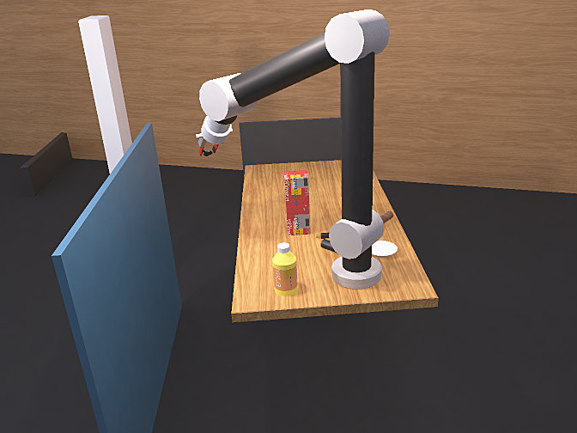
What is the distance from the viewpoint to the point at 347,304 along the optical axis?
1330 millimetres

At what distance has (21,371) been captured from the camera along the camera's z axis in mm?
2229

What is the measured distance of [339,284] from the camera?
1.401m

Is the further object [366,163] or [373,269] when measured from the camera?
[373,269]

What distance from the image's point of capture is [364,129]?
123.2 centimetres

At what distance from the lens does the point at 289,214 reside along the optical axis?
5.398ft

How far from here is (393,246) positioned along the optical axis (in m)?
1.549

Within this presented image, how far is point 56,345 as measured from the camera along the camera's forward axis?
7.761 feet

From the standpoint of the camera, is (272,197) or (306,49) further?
(272,197)

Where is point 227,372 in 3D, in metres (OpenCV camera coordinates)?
(-0.238, 0.609, 2.144)

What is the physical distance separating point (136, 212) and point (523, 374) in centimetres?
154.5

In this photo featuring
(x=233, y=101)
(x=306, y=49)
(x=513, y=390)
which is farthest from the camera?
(x=513, y=390)

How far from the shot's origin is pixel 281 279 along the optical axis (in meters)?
1.358

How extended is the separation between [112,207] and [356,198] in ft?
2.455

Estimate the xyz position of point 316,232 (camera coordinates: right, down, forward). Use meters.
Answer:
(0.088, 0.049, 1.686)

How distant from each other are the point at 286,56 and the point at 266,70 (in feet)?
0.197

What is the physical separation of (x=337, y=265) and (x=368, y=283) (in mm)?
101

